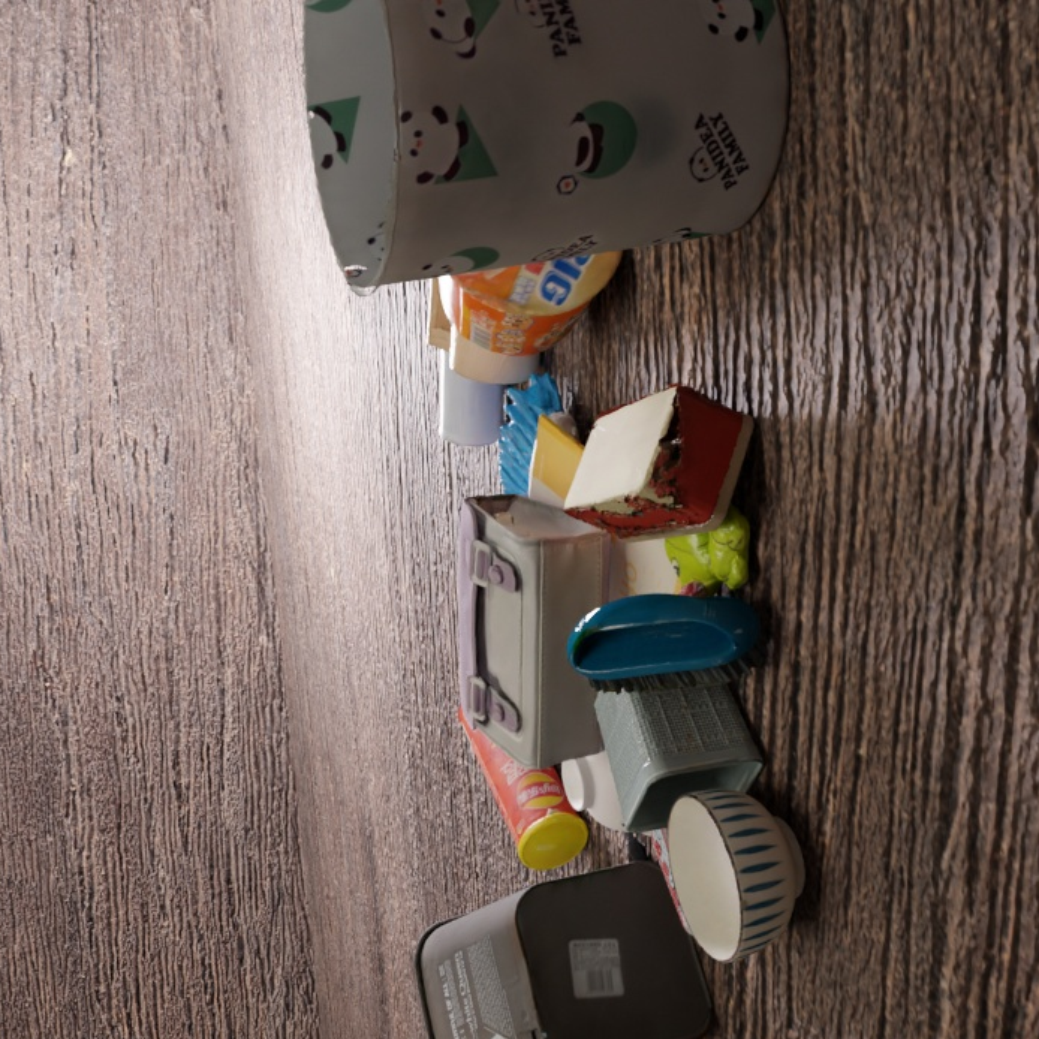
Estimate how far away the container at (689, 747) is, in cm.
101.0
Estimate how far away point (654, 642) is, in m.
0.92
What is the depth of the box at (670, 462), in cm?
96.4
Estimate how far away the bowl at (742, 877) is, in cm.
95.0
